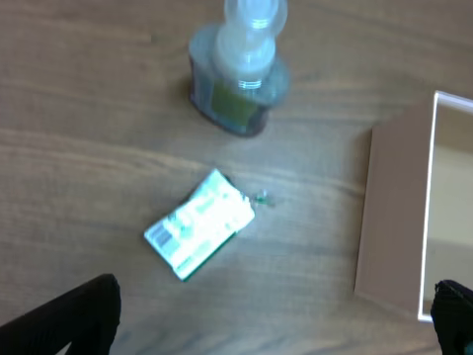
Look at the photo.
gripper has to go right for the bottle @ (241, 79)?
Nope
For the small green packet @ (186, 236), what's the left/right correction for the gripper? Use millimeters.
80 millimeters left
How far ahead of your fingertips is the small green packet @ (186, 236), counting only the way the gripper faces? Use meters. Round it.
About 0.16 meters
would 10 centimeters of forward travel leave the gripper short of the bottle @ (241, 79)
Yep
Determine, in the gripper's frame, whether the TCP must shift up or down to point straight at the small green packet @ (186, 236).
Down
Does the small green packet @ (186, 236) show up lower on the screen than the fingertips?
Nope
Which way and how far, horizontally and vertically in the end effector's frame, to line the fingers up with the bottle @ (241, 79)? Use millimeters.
26 millimeters left, 34 millimeters up
